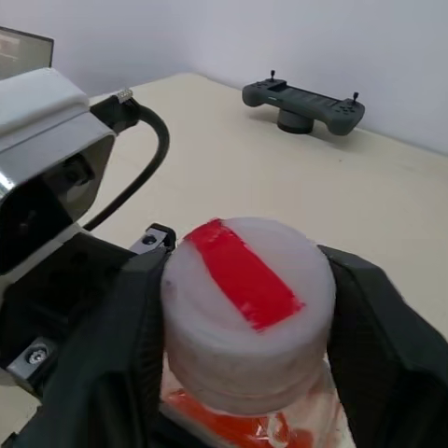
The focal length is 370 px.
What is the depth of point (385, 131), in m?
0.64
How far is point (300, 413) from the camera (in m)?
0.12
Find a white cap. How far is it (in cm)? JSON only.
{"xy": [245, 364], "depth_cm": 7.1}
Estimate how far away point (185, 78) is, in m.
0.84
